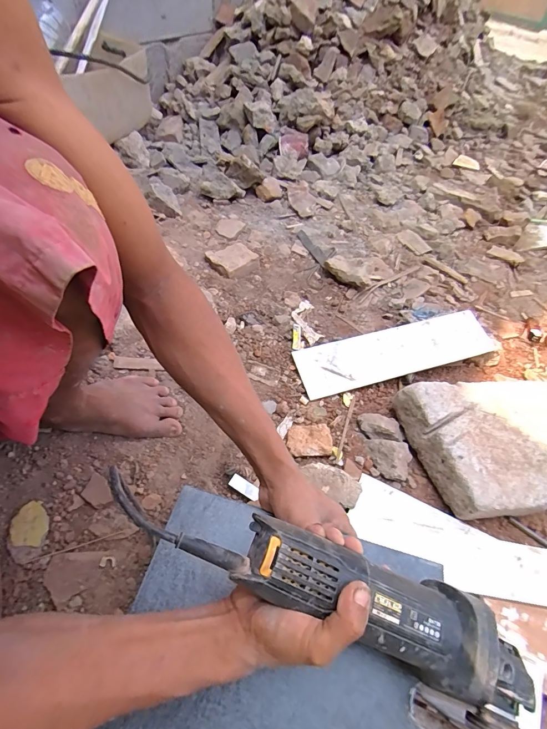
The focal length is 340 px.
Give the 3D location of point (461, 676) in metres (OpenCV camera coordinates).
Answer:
(0.140, 0.233, 0.255)

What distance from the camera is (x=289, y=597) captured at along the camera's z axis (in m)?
0.249

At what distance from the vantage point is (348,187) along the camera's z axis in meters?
1.032

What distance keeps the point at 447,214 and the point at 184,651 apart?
1.169 m

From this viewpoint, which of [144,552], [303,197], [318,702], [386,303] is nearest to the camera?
[318,702]

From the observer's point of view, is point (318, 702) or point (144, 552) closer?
point (318, 702)

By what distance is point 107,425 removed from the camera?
1.591 feet

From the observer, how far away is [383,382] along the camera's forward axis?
617 mm

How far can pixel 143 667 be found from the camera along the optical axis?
0.237 metres

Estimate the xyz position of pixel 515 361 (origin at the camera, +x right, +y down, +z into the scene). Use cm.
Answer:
(49.0, -0.6, 69.2)

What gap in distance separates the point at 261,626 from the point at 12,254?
0.279 m

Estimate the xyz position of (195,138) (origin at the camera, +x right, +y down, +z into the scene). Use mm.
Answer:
(-255, -738, 1114)

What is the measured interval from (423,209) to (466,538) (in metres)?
0.913

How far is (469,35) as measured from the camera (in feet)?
4.535

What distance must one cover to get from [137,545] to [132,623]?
0.596ft

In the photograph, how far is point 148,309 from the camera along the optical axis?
317mm

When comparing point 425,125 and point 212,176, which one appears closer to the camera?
point 212,176

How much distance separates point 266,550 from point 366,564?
0.086 metres

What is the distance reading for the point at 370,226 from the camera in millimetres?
947

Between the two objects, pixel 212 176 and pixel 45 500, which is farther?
pixel 212 176

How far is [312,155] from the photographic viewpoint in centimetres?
107.0

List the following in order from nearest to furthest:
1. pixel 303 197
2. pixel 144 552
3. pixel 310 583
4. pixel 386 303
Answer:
pixel 310 583
pixel 144 552
pixel 386 303
pixel 303 197

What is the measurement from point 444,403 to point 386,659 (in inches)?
13.23
